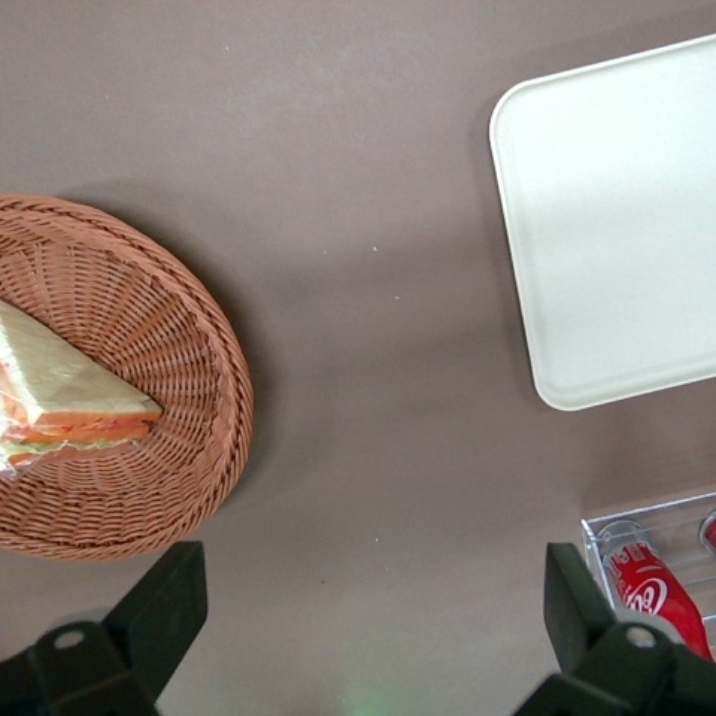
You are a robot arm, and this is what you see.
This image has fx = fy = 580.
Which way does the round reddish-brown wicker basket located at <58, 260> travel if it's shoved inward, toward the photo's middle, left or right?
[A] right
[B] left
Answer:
A
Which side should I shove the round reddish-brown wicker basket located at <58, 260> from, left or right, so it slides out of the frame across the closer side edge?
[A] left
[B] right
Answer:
B
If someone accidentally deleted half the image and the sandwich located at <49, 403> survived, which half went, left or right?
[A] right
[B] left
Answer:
A
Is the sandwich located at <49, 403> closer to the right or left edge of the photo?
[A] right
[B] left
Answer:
B
